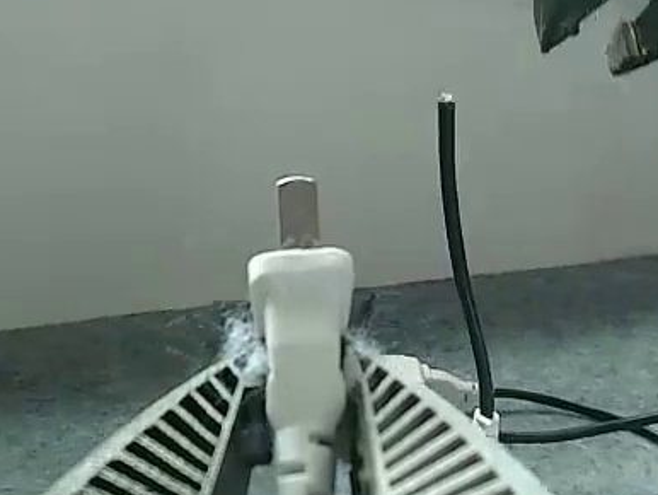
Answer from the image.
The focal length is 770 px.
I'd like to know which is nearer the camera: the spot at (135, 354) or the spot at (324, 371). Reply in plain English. That's the spot at (324, 371).
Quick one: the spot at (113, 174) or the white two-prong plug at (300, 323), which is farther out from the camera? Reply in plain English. The more distant is the spot at (113, 174).
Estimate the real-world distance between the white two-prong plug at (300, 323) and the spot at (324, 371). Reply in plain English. Roughly 0.008 metres.
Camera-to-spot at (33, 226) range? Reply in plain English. 0.431 metres or so.
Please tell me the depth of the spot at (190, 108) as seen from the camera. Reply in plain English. Estimated at 0.442 metres.
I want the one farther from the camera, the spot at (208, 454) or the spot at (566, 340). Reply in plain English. That's the spot at (566, 340).
